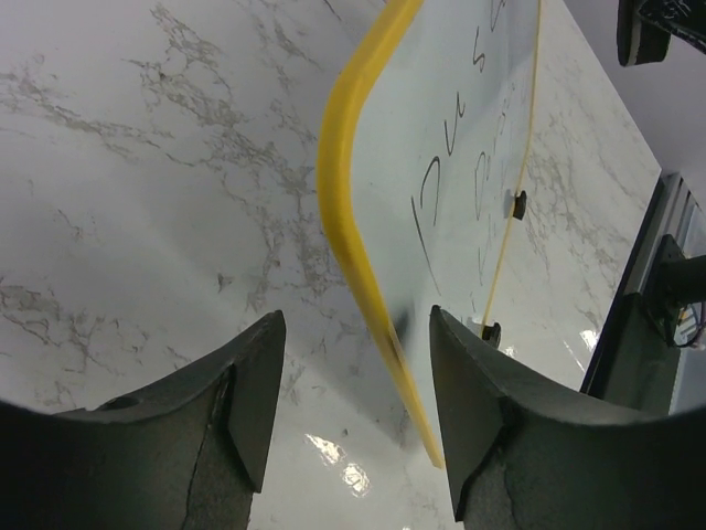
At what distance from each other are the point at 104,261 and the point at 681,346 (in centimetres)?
69.3

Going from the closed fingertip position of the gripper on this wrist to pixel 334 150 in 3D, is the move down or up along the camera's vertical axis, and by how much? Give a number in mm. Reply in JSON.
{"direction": "up", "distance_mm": 43}

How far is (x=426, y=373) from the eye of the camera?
0.615 ft

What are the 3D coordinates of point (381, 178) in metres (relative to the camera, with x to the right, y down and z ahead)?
(0.006, -0.023, 0.114)

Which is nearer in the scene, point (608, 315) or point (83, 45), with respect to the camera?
point (83, 45)

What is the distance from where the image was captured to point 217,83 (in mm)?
298

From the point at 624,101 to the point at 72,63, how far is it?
866 millimetres

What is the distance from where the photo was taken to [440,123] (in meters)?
0.154

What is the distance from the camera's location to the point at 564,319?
0.461 meters

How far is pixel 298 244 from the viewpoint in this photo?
0.300m

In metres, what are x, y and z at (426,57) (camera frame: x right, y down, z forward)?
(0.020, -0.063, 0.131)

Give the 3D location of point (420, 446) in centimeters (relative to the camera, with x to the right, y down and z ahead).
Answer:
(4.5, 13.1, 31.4)

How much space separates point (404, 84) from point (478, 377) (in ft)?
0.261

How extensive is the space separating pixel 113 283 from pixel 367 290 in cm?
17.7

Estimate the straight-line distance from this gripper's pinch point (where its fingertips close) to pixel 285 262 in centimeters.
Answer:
15.2

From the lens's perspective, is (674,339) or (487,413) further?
(674,339)

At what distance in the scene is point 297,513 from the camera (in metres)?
0.252

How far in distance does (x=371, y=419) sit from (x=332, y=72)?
0.913 feet

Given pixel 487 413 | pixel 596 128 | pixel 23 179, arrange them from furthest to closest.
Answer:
pixel 596 128, pixel 23 179, pixel 487 413

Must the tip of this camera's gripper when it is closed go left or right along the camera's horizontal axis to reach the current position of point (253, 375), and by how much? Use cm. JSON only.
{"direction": "left", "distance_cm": 2.4}

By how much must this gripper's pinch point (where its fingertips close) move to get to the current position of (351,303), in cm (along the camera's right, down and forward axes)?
(-0.4, 0.8, 16.3)

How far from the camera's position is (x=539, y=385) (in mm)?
83

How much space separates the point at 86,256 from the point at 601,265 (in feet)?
1.801

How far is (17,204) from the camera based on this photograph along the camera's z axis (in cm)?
21.5

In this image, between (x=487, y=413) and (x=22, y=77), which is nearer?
(x=487, y=413)

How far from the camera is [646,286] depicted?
0.577 m

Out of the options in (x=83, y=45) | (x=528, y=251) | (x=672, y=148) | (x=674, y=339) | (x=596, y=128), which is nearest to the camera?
(x=83, y=45)
